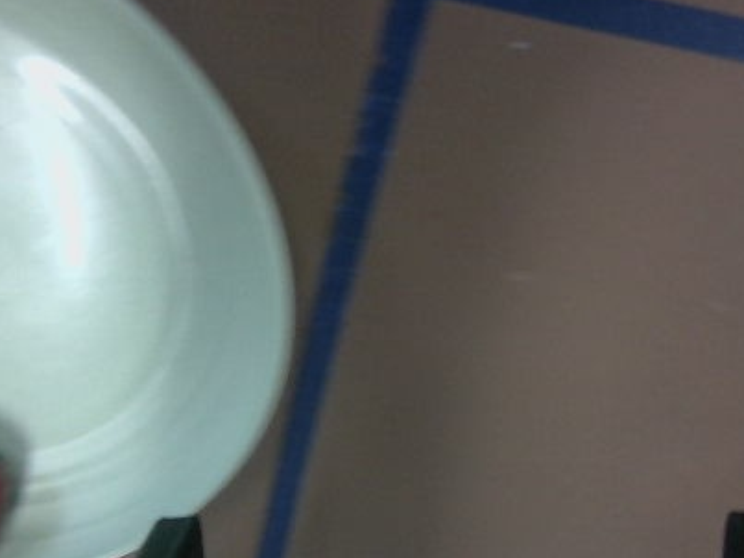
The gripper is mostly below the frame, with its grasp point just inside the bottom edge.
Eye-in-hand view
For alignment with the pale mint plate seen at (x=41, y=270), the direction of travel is left.
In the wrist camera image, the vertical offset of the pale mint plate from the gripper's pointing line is 40 mm up.
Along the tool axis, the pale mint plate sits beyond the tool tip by 58 mm.
